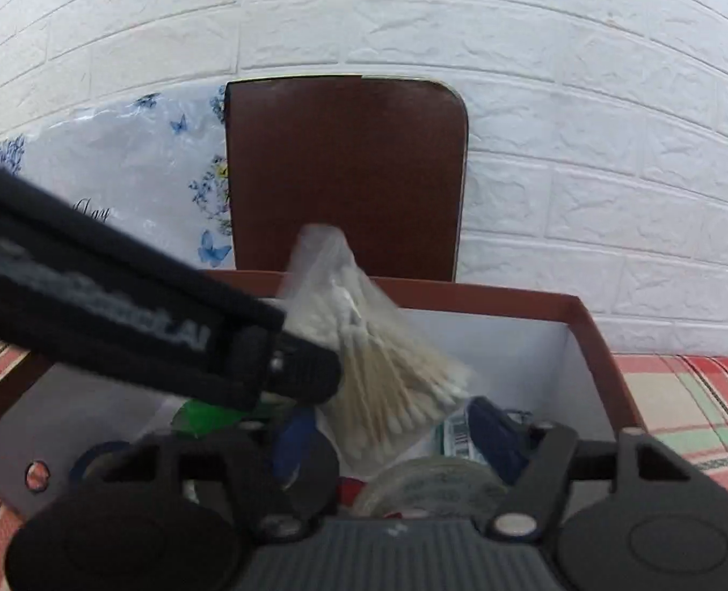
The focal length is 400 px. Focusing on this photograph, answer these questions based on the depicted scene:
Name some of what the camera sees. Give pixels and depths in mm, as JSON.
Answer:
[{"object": "box", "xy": [597, 341], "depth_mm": 161}, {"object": "back wall", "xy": [602, 105], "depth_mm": 293}]

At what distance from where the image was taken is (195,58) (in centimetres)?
32.0

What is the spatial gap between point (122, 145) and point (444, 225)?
336 millimetres

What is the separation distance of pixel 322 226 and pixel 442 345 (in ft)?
0.57

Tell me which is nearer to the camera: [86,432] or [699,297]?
[86,432]

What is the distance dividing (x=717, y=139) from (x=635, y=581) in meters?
0.47

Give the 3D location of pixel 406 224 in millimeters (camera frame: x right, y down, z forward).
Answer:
(36, -61, 341)

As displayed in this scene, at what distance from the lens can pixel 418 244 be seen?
1.134ft

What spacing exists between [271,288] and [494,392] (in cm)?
14.9

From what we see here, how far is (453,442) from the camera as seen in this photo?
20.8cm

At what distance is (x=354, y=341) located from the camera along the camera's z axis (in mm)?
147

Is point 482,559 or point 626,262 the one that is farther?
point 626,262

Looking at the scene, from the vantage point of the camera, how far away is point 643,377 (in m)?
0.29

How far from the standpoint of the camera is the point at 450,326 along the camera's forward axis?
220mm

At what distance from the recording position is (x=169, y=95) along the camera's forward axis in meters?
0.32

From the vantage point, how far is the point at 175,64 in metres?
0.32

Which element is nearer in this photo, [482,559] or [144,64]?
[482,559]

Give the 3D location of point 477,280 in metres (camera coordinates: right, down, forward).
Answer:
(0.108, -0.015, 0.374)
